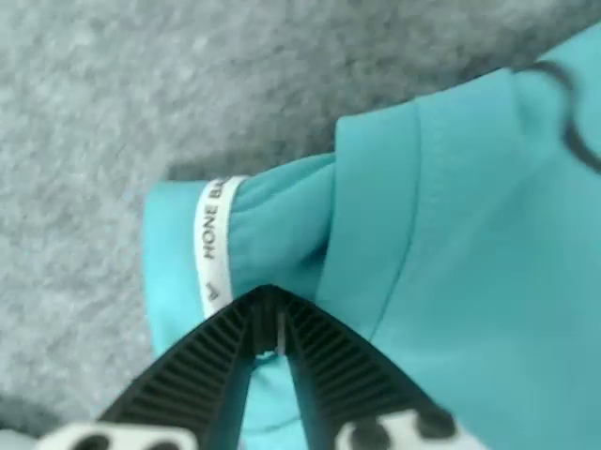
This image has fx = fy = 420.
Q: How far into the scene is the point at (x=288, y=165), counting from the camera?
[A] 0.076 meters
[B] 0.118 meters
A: B
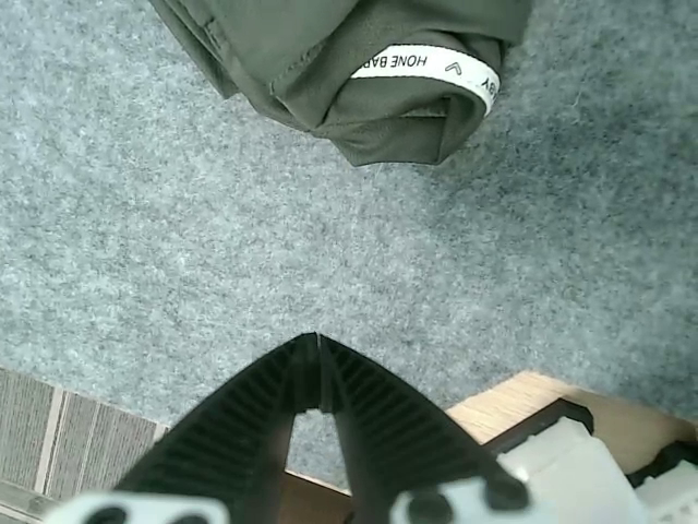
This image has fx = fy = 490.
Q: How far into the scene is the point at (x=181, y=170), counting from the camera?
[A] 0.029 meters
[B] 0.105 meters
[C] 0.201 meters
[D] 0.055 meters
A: C
